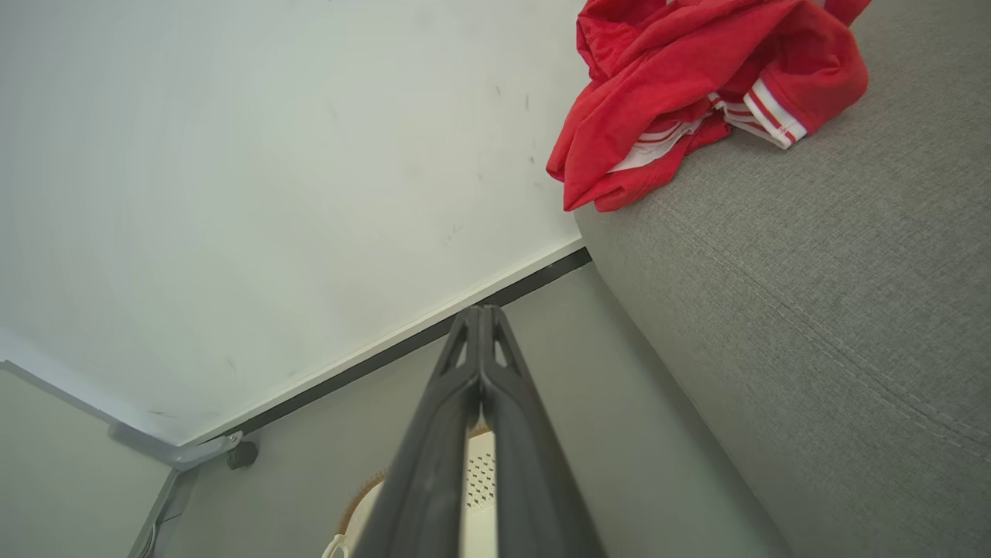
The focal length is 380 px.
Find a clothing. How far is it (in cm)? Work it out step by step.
Position in the image: (681, 86)
Endpoints: (572, 106), (851, 106)
Apparent size = 851 - 572 = 279 px
True size ≈ 19.9 cm
Depth = focal length × true size / apparent size = 380 × 19.9 / 279 = 27.1 cm
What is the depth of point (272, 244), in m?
0.669
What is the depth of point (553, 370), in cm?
65.6
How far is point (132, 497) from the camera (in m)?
0.782
